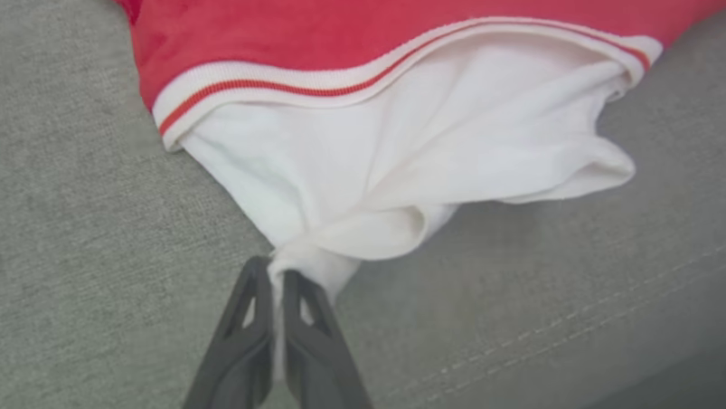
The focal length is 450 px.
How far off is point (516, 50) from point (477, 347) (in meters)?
0.105

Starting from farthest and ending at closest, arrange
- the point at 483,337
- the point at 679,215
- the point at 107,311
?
the point at 679,215 → the point at 483,337 → the point at 107,311

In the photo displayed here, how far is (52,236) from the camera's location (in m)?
0.132

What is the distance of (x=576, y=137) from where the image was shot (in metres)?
0.154

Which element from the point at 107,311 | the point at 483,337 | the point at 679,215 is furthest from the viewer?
the point at 679,215

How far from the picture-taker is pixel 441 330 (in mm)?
148

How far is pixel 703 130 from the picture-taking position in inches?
7.12

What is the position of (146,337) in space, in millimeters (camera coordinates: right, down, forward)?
(-66, 41, 126)

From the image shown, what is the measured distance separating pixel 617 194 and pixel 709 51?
0.252ft

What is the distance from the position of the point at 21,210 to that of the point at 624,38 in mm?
223

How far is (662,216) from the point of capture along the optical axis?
170 millimetres

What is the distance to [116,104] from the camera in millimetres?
150

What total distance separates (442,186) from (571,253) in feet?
0.183

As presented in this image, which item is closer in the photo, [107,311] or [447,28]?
[107,311]

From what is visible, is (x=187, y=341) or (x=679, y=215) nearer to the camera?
(x=187, y=341)

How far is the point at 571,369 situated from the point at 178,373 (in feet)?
0.415

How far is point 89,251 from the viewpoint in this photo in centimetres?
13.2

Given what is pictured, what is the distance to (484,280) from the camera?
0.507 ft

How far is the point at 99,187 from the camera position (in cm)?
13.9

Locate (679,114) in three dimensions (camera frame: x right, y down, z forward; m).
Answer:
(0.117, -0.033, 0.181)

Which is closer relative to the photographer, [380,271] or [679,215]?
[380,271]

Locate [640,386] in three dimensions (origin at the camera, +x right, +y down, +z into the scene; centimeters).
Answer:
(9.3, 6.1, 15.5)
